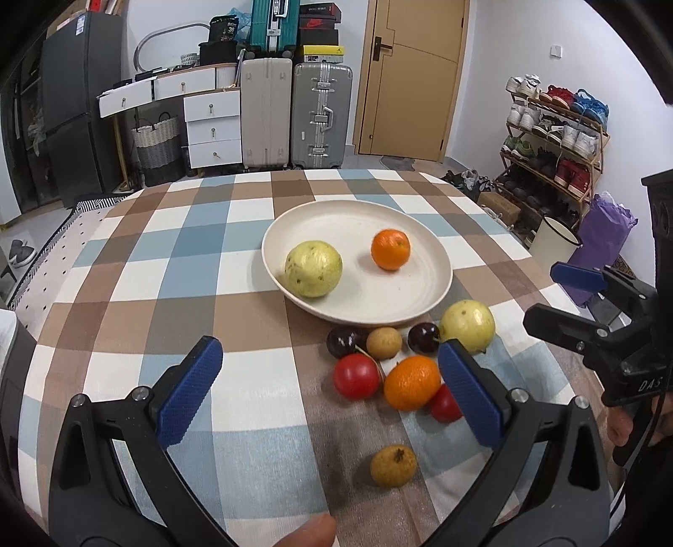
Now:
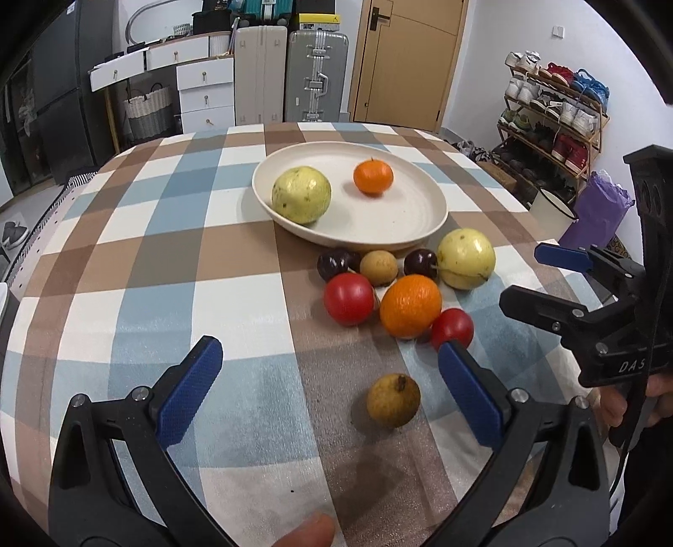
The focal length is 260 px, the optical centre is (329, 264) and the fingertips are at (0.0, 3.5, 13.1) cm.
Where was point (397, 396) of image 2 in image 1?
[395, 466]
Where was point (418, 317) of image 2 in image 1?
[418, 397]
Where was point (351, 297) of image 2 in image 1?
[358, 377]
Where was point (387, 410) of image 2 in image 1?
[387, 476]
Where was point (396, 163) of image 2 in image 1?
[402, 222]
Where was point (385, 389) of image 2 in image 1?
[385, 460]
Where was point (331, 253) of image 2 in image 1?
[340, 333]
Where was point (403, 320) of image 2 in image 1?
[403, 400]
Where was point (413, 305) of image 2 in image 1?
[413, 388]
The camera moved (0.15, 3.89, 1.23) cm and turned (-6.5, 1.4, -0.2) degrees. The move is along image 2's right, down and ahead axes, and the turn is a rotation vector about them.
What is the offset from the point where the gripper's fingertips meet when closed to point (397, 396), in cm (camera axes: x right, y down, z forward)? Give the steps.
Match in image 1: (395, 466)
Lens distortion: too large to triangulate
Depth ≈ 11.5 cm
Right of the camera ≈ 3.4 cm
Down from the camera ≈ 6.7 cm
Offset = (right, down, depth) − fingertips = (3.4, 6.7, 11.5) − (0.0, 3.5, 13.1) = (3.4, 3.2, -1.6) cm
Between the fingers? no
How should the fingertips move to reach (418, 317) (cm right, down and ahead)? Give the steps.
Match in image 1: (418, 397)
Lens distortion: too large to triangulate
Depth ≈ 14.7 cm
Right of the camera ≈ 5.3 cm
Down from the camera ≈ 3.2 cm
Offset = (right, down, depth) − fingertips = (5.3, 3.2, 14.7) − (0.0, 3.5, 13.1) = (5.3, -0.3, 1.6) cm
Between the fingers? no
